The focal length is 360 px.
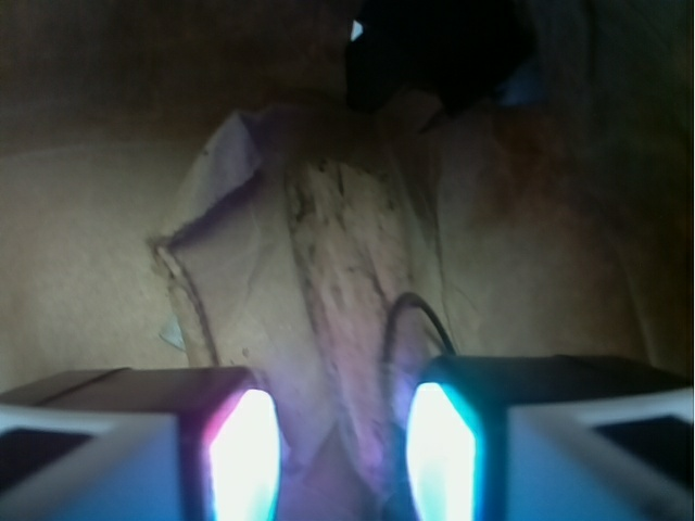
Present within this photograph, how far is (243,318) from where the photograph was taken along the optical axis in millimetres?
72

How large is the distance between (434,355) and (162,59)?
0.292 ft

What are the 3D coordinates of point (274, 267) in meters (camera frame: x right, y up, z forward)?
(-0.012, 0.000, 0.075)

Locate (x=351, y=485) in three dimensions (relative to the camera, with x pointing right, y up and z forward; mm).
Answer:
(4, -41, 65)

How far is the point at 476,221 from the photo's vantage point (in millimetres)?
76

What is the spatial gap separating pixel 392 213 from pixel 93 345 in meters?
0.06

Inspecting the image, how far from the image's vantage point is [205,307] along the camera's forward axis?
0.231 feet

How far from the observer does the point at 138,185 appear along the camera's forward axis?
7.6cm

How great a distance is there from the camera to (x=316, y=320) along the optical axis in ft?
0.23

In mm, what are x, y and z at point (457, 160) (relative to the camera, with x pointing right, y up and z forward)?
(27, 23, 76)

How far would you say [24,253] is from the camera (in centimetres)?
6.6

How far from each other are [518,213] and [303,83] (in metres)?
0.06

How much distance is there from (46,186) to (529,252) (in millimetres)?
102

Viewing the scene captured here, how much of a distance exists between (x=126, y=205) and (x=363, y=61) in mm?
63

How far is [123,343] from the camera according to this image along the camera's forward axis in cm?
6.6

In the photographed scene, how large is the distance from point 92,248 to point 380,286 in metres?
0.06

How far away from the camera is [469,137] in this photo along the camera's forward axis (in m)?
0.07

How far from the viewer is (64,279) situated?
0.219 feet
